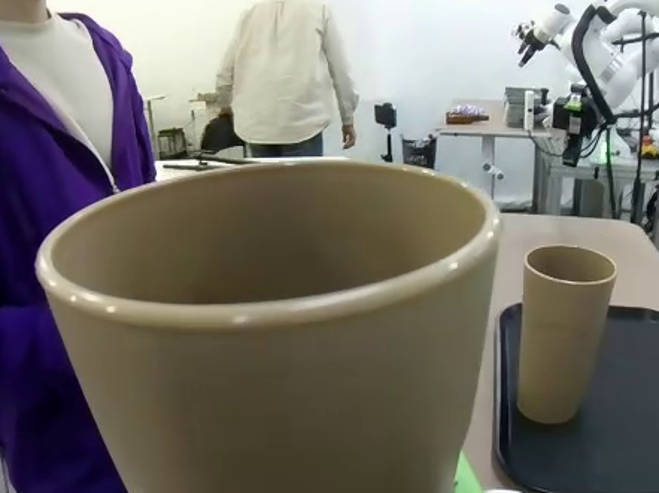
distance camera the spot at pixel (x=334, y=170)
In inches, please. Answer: 4.5 in
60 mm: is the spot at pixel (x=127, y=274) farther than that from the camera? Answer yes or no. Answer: Yes
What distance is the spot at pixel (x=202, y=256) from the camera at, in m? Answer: 0.116 m
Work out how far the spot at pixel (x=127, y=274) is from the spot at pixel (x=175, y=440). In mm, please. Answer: 46 mm
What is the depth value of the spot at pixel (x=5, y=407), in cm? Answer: 53.1 cm
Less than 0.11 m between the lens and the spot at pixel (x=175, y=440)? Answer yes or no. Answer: Yes
